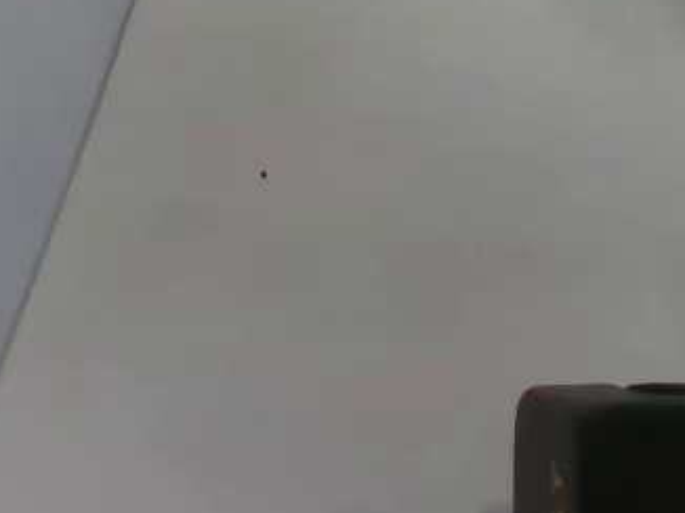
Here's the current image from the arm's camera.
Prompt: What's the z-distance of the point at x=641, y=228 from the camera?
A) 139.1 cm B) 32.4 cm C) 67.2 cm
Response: B

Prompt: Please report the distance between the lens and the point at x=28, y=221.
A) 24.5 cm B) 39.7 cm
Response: B

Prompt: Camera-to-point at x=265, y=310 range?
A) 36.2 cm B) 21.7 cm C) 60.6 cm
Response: A

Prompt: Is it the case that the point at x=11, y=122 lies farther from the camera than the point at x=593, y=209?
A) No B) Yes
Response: B

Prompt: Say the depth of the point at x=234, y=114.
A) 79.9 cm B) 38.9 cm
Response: B

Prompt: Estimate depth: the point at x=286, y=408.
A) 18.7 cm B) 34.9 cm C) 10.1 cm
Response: B

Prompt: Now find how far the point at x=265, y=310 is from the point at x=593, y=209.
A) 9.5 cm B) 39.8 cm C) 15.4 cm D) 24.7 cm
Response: A

